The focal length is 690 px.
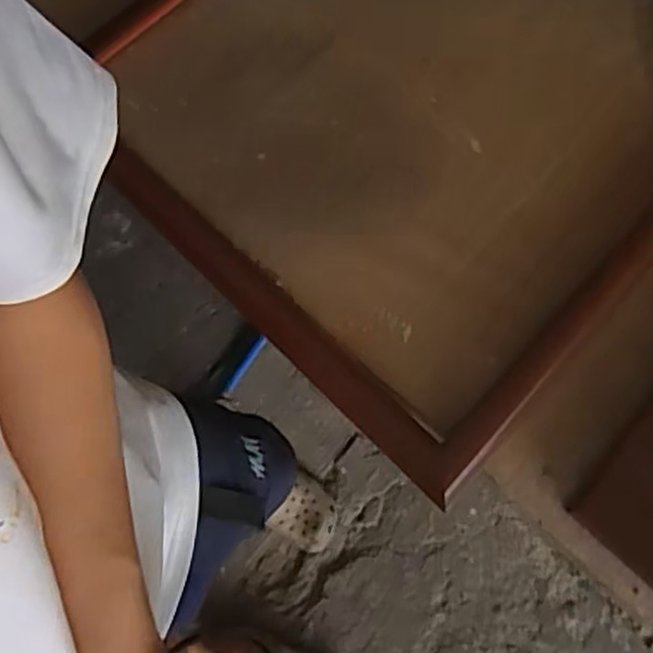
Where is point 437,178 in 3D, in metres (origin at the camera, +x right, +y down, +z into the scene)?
(0.109, -0.145, 0.653)

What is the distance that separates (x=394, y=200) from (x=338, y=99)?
4.96 inches

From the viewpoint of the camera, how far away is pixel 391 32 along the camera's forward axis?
68.4 centimetres

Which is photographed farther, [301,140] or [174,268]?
[174,268]

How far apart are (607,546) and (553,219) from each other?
277 mm

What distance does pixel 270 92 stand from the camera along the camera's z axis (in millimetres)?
684

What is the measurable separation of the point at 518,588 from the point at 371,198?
2.921ft

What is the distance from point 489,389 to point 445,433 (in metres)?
0.05

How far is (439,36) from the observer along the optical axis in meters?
0.67

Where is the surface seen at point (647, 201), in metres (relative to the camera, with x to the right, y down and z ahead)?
(0.302, -0.117, 0.617)

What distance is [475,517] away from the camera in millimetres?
1293

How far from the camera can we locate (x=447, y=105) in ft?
2.17

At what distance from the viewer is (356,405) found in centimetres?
60.6

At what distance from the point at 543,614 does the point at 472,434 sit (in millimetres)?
828

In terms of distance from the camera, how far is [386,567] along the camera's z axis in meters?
1.30

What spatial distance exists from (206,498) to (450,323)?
0.812ft

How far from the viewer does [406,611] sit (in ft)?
4.20

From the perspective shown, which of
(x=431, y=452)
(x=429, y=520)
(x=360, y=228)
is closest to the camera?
(x=431, y=452)

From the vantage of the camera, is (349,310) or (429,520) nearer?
(349,310)

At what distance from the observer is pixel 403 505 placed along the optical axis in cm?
131.7

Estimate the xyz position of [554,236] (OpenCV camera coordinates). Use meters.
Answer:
(0.211, -0.083, 0.617)

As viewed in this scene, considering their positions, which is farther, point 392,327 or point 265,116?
point 265,116

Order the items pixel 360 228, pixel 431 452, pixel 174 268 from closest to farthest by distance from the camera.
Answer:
pixel 431 452 → pixel 360 228 → pixel 174 268
